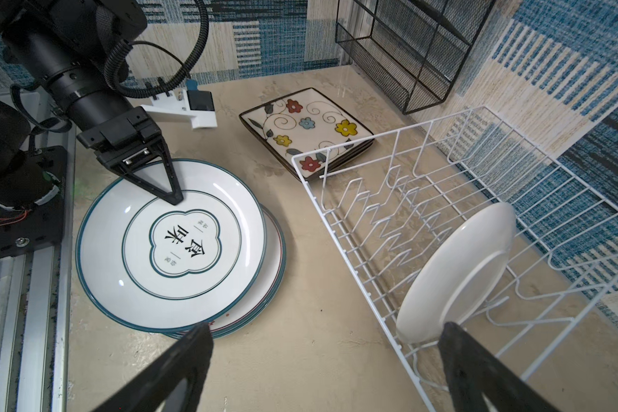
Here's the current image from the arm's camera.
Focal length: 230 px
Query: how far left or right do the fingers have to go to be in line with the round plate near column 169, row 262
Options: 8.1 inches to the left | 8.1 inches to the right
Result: 8.1 inches to the left
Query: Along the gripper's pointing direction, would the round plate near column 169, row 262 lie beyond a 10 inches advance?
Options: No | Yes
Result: No
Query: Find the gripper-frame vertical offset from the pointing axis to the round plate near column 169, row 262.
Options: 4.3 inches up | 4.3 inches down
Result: 4.3 inches down
